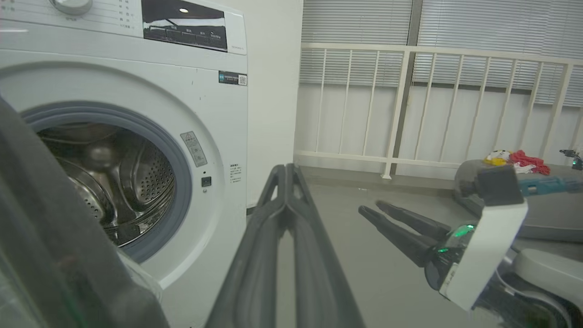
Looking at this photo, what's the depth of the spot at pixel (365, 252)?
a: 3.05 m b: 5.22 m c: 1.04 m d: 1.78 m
c
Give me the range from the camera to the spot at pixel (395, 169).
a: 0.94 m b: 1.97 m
b
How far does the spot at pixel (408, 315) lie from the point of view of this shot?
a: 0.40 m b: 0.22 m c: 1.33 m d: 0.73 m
d
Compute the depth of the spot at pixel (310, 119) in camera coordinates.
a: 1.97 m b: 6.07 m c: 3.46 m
a
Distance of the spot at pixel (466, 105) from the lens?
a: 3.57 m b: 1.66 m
b
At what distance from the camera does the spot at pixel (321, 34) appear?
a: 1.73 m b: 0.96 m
a
